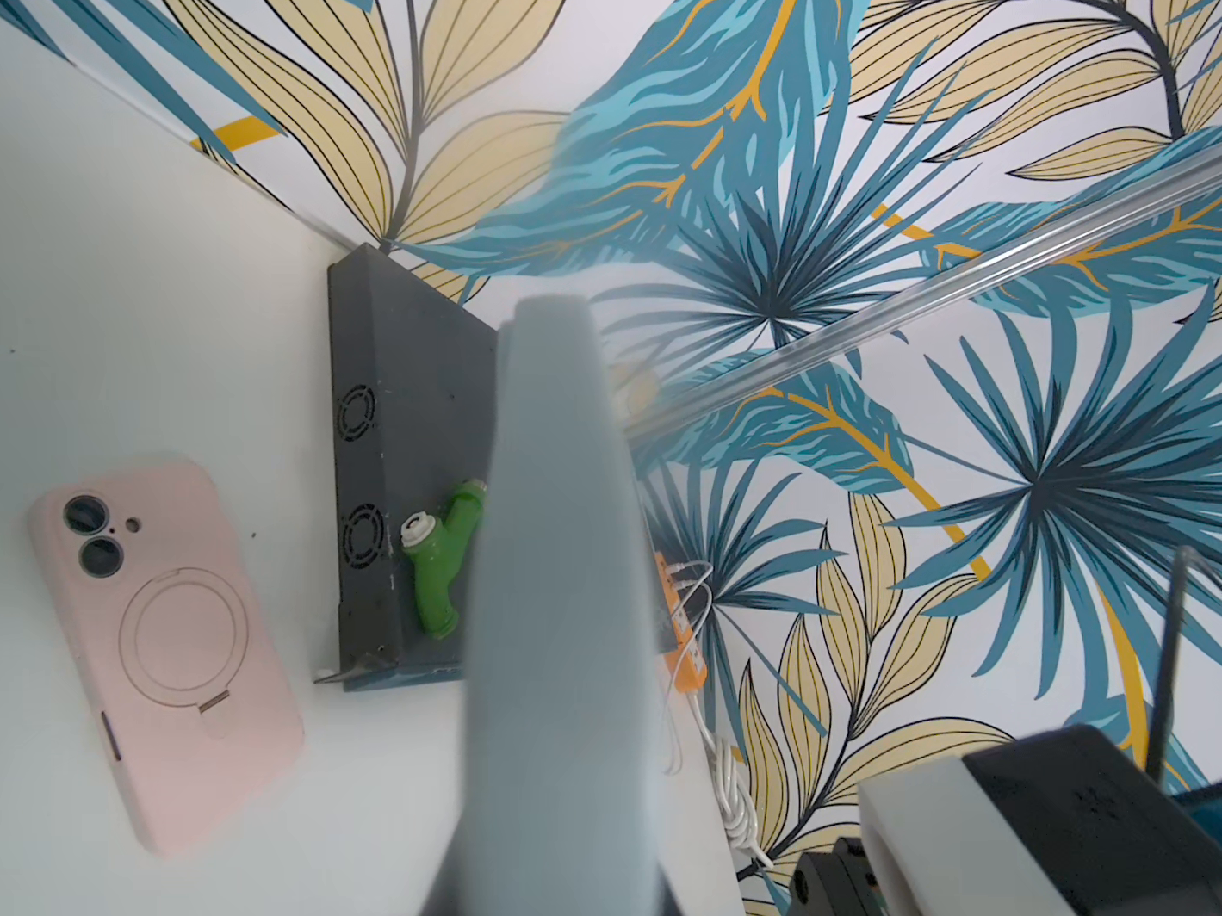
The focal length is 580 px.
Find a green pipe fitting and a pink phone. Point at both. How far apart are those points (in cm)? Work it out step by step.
Green pipe fitting: at (435, 541), depth ≈ 34.1 cm
Pink phone: at (130, 537), depth ≈ 25.6 cm
Gap in the image plane ≈ 12.1 cm
Depth gap = 34.1 − 25.6 = 8.5 cm
Straight-line distance = √(gap in the image plane² + depth gap²) = √(12.1² + 8.5²) = 14.8 cm
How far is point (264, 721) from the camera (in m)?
0.276
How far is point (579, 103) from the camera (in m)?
0.446
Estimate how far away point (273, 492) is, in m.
0.338
